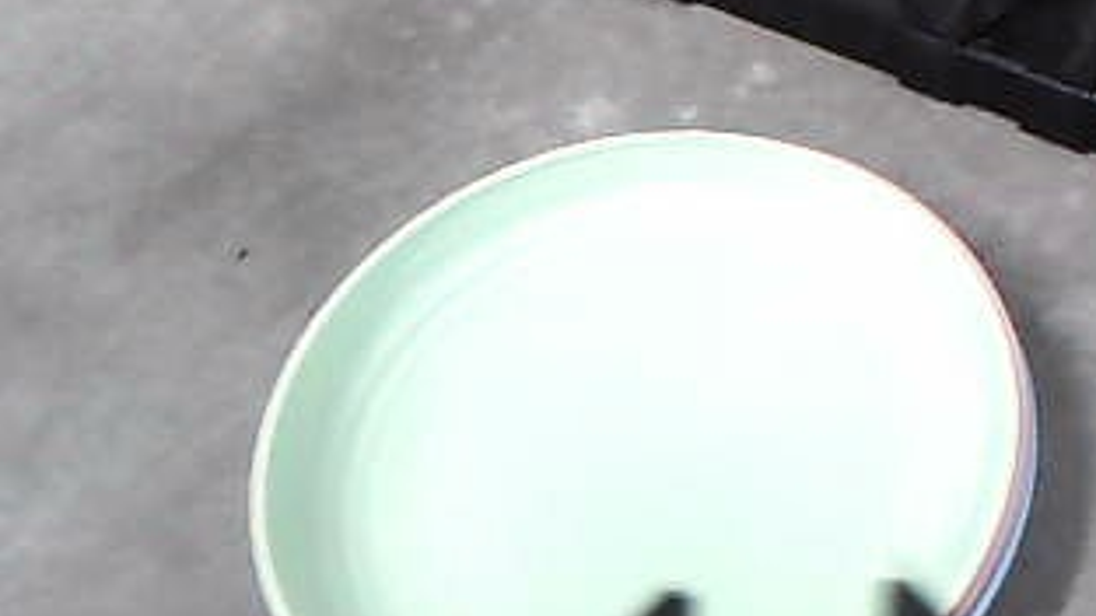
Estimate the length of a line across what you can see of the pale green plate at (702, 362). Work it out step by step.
Actual size ~ 20.7 cm
Edge pixels: (259, 436), (1027, 491)
Size in pixels = sqrt((1027 - 259)**2 + (491 - 436)**2) = 770 px
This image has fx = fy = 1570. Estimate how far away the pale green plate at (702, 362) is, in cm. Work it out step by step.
Distance = focal length * actual size / size in pixels = 1570 * 20.7 / 770 = 42.2 cm
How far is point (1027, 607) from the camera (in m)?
0.403
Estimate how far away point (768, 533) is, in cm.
42.1
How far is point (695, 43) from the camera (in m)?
0.564
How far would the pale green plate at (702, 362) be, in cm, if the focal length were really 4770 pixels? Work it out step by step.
Distance = focal length * actual size / size in pixels = 4770 * 20.7 / 770 = 128.2 cm
